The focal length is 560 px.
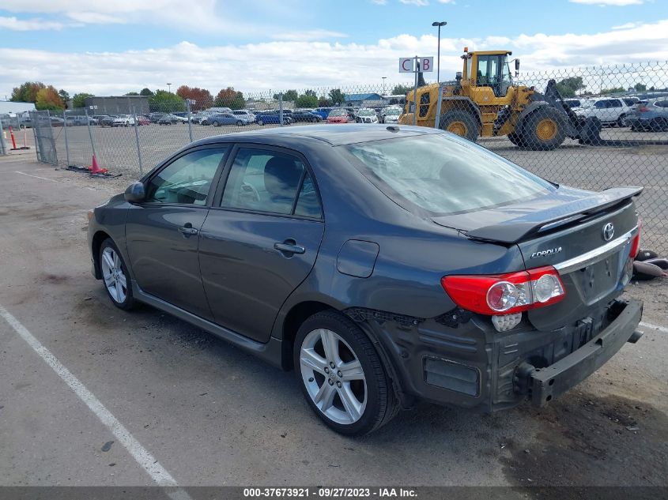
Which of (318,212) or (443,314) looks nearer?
(443,314)

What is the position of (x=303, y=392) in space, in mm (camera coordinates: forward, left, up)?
(3346, 179, -848)

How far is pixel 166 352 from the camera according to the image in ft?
14.1

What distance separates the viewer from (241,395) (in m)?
3.65

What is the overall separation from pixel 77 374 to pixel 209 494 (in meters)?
1.79

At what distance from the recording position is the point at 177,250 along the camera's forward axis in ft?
13.4

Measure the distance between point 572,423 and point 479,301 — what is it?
131 centimetres

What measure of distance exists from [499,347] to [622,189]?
1.62 m

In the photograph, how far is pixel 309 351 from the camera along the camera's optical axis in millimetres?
3221

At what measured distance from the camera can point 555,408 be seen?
3.34 m

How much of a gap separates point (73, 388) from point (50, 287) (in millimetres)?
2655

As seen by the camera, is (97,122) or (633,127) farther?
(97,122)

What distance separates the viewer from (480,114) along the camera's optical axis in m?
17.2

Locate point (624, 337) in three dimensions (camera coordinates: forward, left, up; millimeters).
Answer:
(3088, -1596, -483)

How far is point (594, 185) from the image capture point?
1178 cm

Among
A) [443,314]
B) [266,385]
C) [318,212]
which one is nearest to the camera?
[443,314]

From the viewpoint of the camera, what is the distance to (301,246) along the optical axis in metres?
3.12

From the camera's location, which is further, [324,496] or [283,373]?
[283,373]

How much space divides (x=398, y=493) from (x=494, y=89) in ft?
56.0

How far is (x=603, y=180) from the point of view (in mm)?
12664

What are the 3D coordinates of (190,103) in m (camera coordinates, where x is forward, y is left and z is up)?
(11.18, 2.87, 2.91)

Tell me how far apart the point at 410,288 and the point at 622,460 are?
1.44 meters

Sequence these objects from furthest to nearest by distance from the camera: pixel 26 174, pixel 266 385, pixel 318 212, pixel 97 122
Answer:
pixel 97 122 > pixel 26 174 > pixel 266 385 > pixel 318 212
